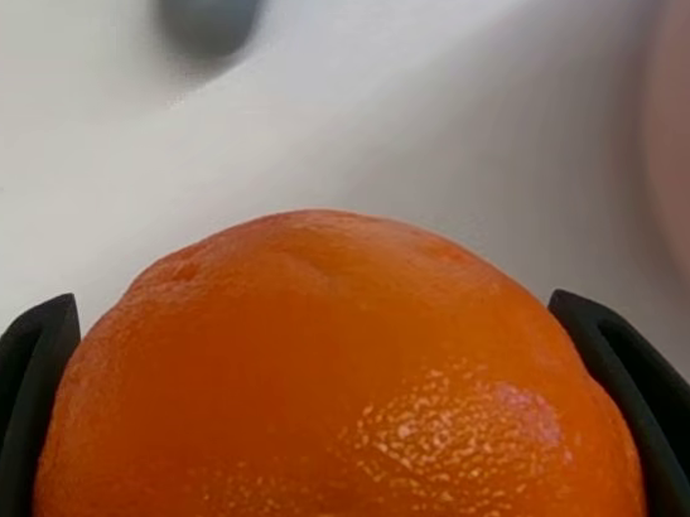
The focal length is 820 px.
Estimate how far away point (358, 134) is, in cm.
20.1
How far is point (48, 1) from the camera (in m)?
0.189
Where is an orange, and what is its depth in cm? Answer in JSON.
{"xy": [338, 492], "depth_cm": 6.9}
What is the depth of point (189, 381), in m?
0.076
